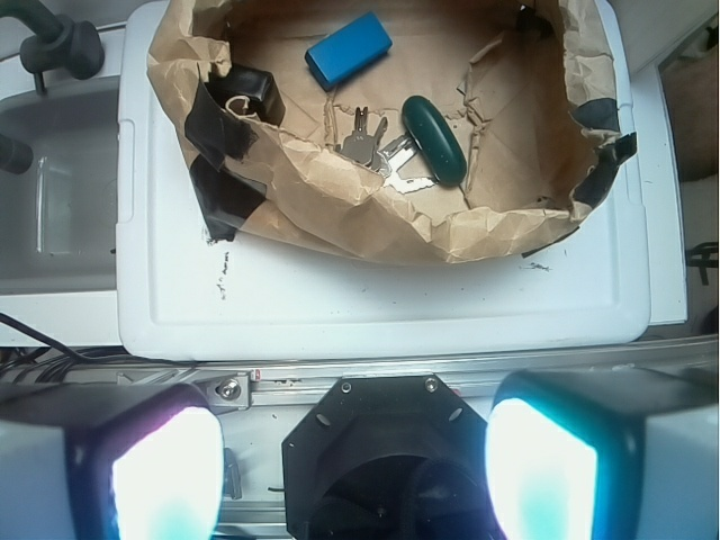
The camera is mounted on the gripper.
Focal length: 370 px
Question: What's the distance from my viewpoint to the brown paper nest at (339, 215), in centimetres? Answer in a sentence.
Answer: It's roughly 18 cm from the lens.

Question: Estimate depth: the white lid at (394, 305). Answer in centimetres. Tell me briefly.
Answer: 28 cm from the camera.

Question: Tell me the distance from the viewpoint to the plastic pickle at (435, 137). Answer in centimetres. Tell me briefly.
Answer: Close to 27 cm.

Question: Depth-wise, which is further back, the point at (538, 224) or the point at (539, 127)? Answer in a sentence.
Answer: The point at (539, 127) is deeper.

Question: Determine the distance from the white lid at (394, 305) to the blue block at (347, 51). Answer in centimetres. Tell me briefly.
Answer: 19 cm

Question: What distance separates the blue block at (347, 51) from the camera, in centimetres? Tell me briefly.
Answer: Approximately 27 cm.

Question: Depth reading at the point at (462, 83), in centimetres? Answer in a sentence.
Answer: I'd say 28 cm.

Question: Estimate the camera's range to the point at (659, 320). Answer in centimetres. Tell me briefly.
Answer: Close to 28 cm.

